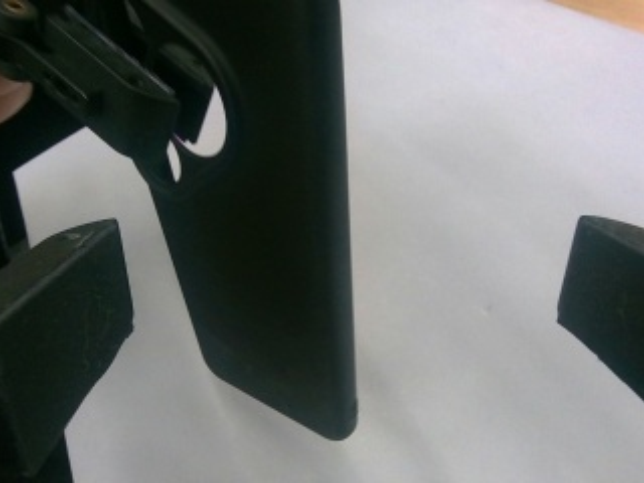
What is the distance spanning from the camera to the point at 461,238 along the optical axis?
273 mm

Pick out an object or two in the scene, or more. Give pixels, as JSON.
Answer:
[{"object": "case", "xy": [264, 232]}]

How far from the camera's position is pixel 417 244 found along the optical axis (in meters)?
0.278

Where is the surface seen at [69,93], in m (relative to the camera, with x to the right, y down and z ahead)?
(-0.070, -0.041, 0.119)

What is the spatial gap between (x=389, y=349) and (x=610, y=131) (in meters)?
0.210

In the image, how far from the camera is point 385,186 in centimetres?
31.2

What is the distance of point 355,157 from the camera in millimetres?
337

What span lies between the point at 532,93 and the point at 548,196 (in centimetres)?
10.1

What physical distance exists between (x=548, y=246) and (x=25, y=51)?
0.260m

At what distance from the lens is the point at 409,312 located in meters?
0.253

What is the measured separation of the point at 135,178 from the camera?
387 mm

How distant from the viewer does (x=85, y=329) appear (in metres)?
0.067

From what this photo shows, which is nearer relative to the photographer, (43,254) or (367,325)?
(43,254)

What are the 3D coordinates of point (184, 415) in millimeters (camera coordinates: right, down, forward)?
(-79, 100, 249)

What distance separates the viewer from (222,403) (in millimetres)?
248

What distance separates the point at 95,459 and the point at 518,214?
0.290 m

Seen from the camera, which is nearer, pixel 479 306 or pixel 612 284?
pixel 612 284

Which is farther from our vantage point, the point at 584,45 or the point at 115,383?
the point at 584,45
